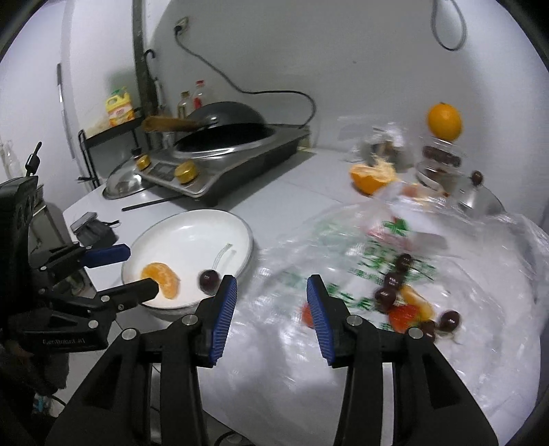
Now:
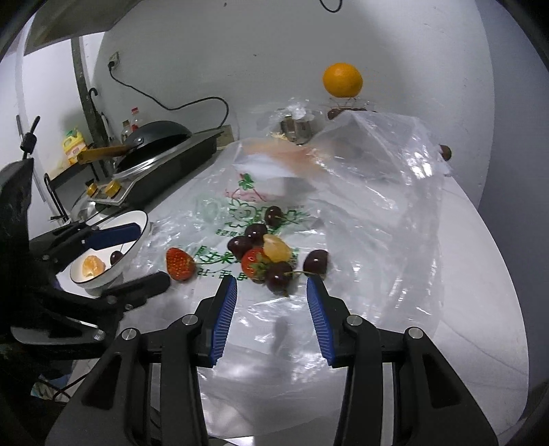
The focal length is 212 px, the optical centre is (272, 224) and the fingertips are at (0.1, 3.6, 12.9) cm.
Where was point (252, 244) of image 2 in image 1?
[396, 295]
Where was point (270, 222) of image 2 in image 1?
[402, 269]
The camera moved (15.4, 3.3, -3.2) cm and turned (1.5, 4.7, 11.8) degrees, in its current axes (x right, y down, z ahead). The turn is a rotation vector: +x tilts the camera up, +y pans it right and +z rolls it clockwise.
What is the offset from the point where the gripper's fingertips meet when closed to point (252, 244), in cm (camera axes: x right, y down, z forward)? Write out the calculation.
Match in image 1: (396, 295)
Lens distortion: too large to triangulate
Estimated depth ≈ 23.2 cm
Right of the camera = (x - centre x) · depth / focal length = (252 - 272) · 23.2 / 212 = -2.2 cm
Down from the camera = (y - centre y) · depth / focal length = (244 - 224) · 23.2 / 212 = 2.2 cm
Offset = (right, down, depth) - fingertips = (-2.2, 2.2, 23.2) - (0.1, 3.6, 12.9) = (-2.3, -1.4, 10.3) cm
Between the fingers? no
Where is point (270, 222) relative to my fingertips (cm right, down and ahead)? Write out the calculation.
Match in image 1: (402, 269)
Lens distortion: too large to triangulate
Estimated depth ≈ 26.8 cm
Right of the camera = (x - centre x) · depth / focal length = (270 - 272) · 26.8 / 212 = -0.3 cm
Down from the camera = (y - centre y) · depth / focal length = (222 - 224) · 26.8 / 212 = -0.3 cm
Offset = (right, down, depth) - fingertips = (-0.3, -0.3, 26.8) - (0.1, 3.6, 12.9) = (-0.4, -3.9, 13.9) cm
Between the fingers? no
